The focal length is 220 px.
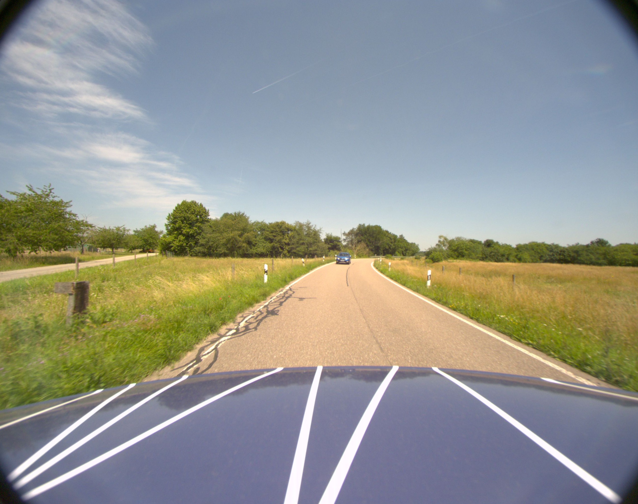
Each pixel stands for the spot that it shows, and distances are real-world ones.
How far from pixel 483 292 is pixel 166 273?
21781 mm

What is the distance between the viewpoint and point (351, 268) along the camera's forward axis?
22025 mm

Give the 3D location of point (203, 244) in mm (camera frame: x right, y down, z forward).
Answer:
(-25061, -2032, 48052)

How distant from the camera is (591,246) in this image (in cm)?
7588

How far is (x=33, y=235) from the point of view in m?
19.6

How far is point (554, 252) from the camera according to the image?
3145 inches

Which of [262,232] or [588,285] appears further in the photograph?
[262,232]

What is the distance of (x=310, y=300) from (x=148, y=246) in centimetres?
7743

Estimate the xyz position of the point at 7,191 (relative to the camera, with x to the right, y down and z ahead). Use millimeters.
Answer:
(-30359, -6087, 21711)

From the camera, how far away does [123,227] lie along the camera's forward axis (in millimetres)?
46853

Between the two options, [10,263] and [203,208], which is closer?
[10,263]

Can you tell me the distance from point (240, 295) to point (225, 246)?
4598 centimetres

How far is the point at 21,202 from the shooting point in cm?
2053

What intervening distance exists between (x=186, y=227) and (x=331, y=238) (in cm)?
3731

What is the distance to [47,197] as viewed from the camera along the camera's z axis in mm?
23943

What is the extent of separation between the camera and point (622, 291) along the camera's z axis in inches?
611

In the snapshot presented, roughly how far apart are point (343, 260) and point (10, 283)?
26905 millimetres

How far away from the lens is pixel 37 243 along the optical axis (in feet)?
66.8

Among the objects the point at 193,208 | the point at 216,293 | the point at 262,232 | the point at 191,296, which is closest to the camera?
the point at 191,296

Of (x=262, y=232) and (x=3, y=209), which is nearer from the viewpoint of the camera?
(x=3, y=209)

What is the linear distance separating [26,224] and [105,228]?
2784 cm

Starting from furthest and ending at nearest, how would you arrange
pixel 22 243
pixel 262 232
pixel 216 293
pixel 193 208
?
pixel 262 232
pixel 193 208
pixel 22 243
pixel 216 293

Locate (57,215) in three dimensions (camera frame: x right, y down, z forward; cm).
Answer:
(-2714, -403, 2316)
